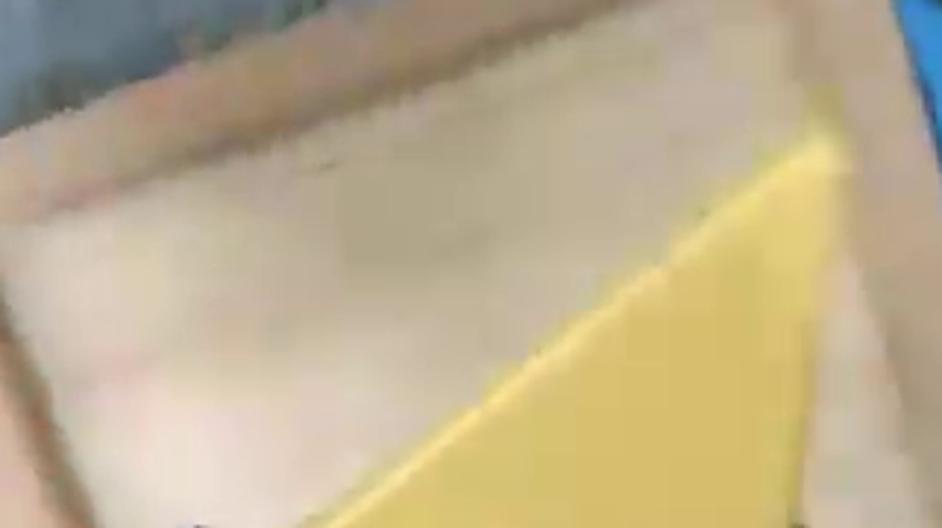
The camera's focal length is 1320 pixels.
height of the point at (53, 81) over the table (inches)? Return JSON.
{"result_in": 0.0}
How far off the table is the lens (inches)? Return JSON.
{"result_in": 6.6}
